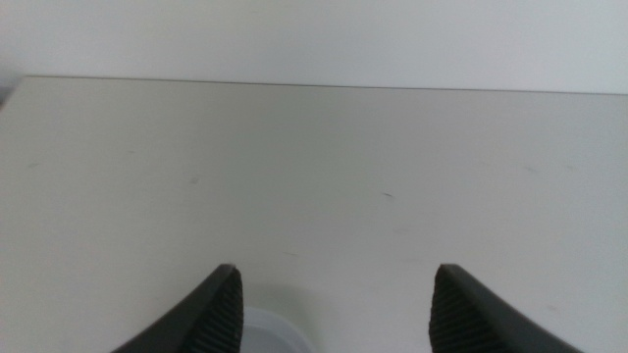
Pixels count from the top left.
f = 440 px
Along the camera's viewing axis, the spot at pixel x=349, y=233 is 445mm out.
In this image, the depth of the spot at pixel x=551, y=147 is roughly 464mm.
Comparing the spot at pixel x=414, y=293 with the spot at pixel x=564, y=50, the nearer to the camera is the spot at pixel x=414, y=293.
